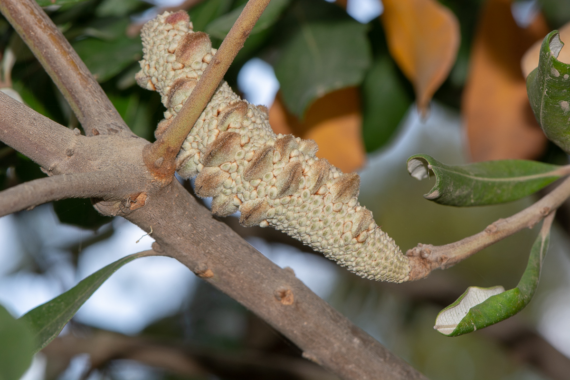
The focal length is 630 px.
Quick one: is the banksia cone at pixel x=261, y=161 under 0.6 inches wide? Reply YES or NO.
NO
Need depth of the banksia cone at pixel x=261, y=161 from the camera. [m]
0.180 metres
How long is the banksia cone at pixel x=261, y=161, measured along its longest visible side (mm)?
102 millimetres
